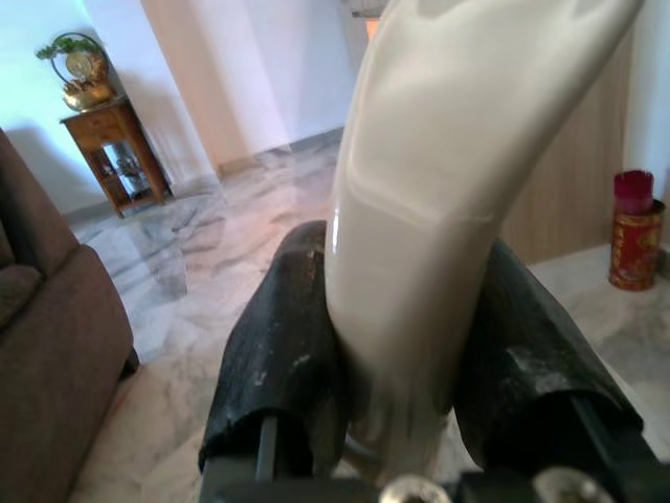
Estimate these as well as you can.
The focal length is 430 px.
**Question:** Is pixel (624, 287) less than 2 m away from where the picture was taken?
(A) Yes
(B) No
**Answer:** (A) Yes

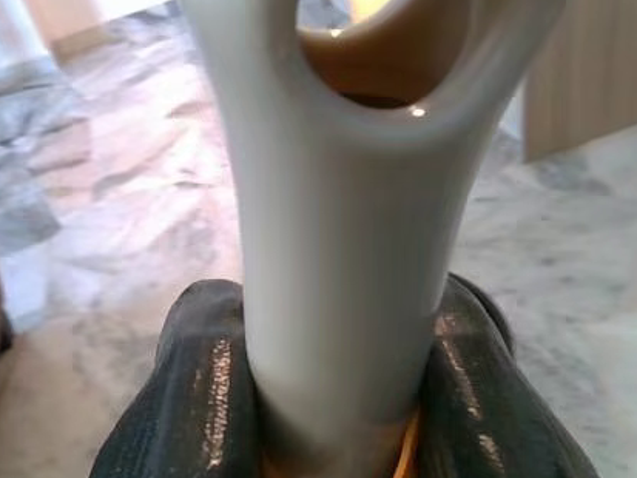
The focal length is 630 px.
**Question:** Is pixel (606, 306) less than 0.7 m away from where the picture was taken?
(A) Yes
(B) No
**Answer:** (B) No

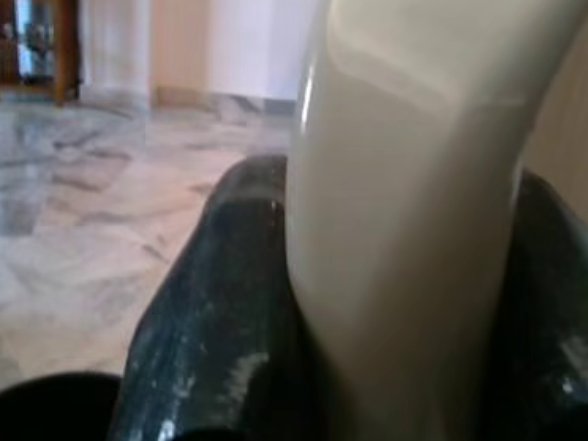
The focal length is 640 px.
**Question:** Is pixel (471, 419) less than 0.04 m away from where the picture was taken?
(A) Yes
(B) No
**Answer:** (B) No

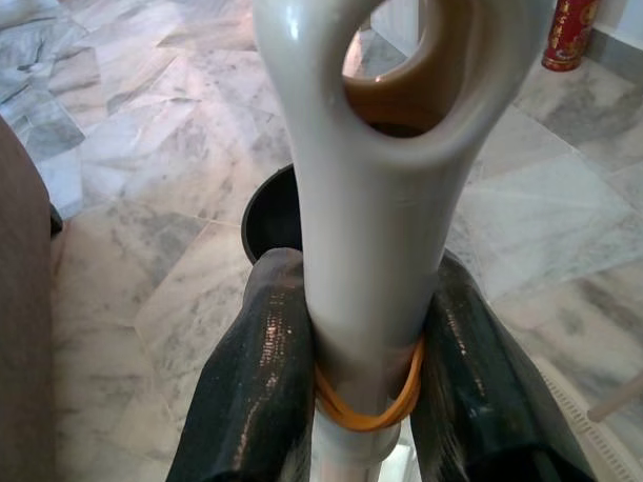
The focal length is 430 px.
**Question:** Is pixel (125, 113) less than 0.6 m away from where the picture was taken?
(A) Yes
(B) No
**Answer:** (B) No

